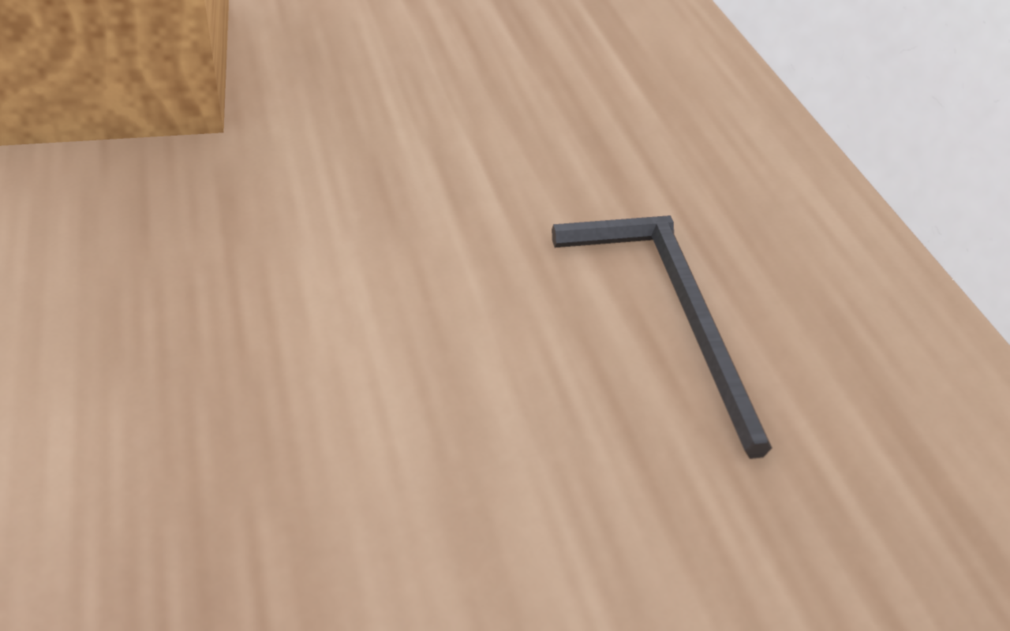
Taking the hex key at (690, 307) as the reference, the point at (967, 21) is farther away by 224 millimeters.
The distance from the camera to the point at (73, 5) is 245 millimeters.
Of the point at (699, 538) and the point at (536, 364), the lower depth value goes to the point at (699, 538).
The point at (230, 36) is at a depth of 304 millimeters.
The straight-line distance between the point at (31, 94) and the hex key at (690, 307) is 147 millimeters.
